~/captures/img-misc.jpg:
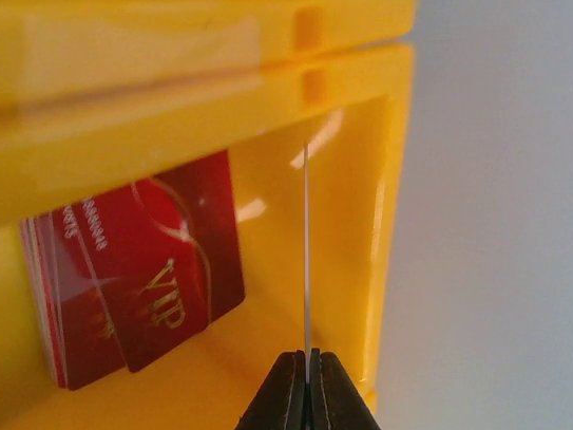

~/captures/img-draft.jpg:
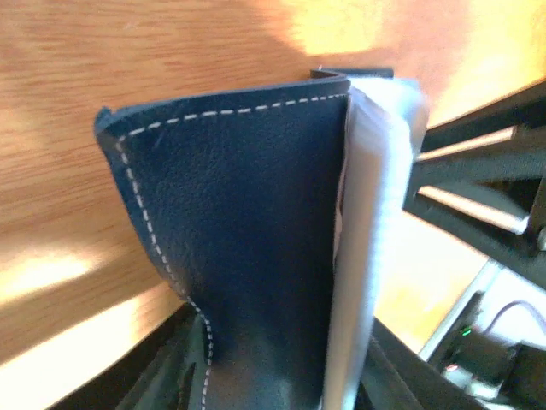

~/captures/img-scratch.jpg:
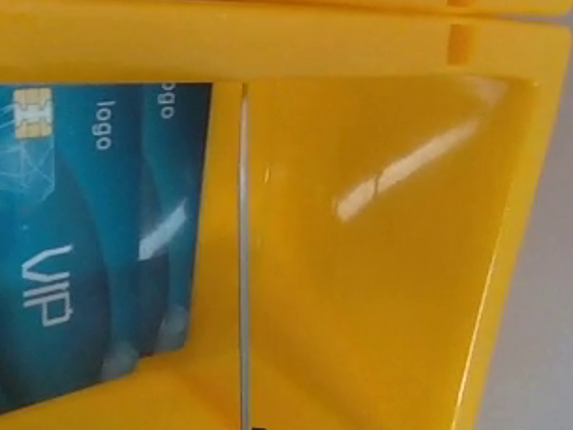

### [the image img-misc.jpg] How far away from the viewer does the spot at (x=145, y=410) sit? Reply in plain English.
About 13.7 cm from the camera.

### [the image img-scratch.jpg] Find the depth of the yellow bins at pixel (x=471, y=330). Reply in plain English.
Maybe 16.5 cm.

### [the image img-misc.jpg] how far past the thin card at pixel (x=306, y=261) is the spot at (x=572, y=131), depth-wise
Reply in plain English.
By about 2.4 cm.

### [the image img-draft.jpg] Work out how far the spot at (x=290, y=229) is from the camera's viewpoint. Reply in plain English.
Roughly 9.1 cm from the viewpoint.

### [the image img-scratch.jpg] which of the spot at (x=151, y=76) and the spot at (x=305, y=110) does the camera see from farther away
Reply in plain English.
The spot at (x=305, y=110) is further away.

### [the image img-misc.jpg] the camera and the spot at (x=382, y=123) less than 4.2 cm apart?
no

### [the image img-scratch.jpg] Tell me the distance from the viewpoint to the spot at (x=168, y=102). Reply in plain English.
17.8 cm, roughly.

